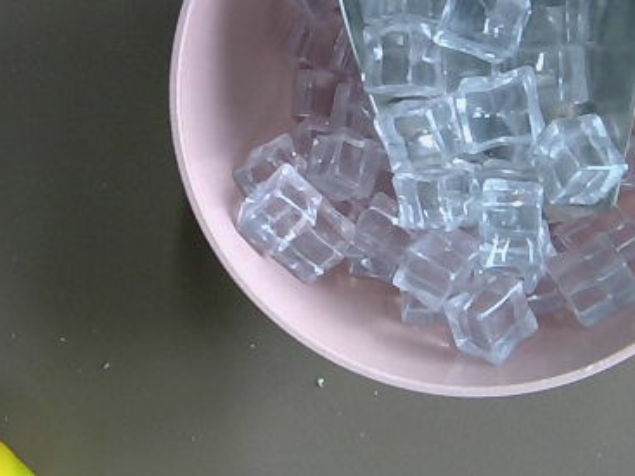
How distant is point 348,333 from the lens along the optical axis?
0.964 ft

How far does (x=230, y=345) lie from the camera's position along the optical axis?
0.372 m

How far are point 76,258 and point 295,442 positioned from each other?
0.132 metres

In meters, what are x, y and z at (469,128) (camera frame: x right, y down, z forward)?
(0.051, -0.037, 0.271)

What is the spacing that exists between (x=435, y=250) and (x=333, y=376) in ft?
0.369

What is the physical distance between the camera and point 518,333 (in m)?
0.296

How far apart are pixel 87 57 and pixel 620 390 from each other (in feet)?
0.935

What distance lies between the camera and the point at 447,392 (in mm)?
274

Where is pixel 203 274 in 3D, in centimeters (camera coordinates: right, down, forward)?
(-5.3, 1.7, 36.8)

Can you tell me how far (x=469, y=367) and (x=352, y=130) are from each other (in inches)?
3.86

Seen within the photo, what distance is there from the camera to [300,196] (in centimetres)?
29.9

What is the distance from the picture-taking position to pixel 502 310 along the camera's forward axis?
0.294m

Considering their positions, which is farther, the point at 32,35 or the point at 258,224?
the point at 32,35

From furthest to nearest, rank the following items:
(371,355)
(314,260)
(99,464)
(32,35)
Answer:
(99,464)
(32,35)
(314,260)
(371,355)

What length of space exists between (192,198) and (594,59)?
14.4 cm

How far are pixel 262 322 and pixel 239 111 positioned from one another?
0.106 m

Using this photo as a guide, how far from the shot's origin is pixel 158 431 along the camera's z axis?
0.376 m

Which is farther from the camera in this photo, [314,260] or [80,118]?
[80,118]

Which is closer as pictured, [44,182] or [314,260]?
[314,260]

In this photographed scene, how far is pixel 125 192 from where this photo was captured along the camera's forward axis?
363 millimetres

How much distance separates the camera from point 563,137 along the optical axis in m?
0.272

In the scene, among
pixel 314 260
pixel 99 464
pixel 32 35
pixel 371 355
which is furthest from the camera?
pixel 99 464

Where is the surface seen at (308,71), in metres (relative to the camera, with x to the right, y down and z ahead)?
(-0.004, -0.070, 0.334)
